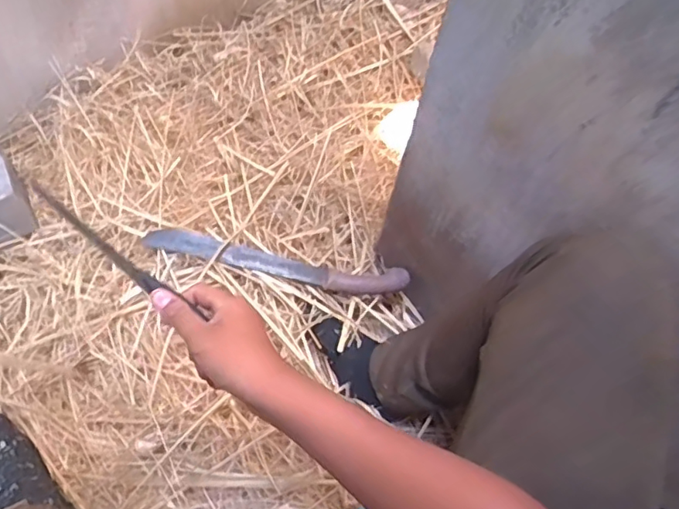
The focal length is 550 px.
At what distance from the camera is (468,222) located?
709 mm

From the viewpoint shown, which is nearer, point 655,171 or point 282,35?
point 655,171

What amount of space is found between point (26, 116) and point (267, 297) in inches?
21.45

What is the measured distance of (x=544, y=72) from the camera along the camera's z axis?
517mm

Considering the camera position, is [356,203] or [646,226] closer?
[646,226]

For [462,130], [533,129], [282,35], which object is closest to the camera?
[533,129]

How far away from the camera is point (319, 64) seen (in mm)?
1107

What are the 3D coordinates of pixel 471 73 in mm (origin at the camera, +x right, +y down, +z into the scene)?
(129, -181, 576)

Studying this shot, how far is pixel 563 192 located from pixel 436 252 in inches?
10.17

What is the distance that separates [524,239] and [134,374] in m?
0.550

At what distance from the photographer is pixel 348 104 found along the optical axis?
3.549 feet

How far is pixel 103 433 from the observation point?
74.8 cm

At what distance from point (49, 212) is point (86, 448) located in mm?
386

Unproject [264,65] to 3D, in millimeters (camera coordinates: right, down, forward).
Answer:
(-150, -370, 1076)

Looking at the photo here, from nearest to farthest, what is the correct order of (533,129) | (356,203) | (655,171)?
(655,171)
(533,129)
(356,203)

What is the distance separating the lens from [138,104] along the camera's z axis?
92.4 cm

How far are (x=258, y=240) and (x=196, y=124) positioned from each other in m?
0.254

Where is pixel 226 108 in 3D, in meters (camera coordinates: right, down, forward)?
(-0.205, -0.262, 0.981)

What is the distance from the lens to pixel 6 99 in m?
0.882

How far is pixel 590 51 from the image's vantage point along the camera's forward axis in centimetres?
48.4

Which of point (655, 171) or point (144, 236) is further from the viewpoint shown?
point (144, 236)

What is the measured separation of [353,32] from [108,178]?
0.630 m

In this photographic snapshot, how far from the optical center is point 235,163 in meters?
0.934
